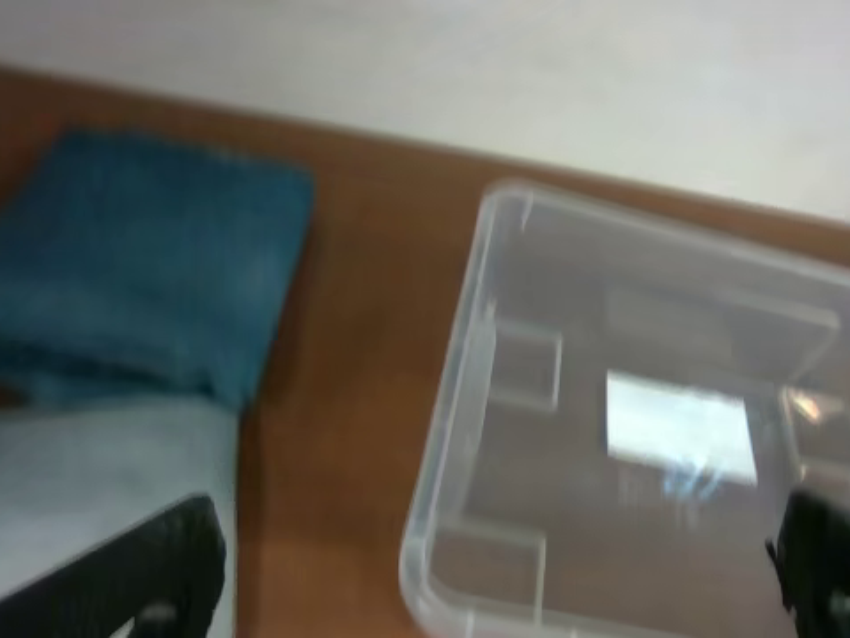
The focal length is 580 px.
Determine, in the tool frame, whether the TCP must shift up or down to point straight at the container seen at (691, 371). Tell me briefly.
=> Move the gripper down.
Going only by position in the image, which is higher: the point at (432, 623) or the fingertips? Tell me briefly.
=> In the image, the fingertips appear higher than the point at (432, 623).
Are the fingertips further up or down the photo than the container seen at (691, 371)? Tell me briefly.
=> The fingertips are further down in the photo.
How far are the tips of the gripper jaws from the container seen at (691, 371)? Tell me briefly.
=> The gap is 434 mm.
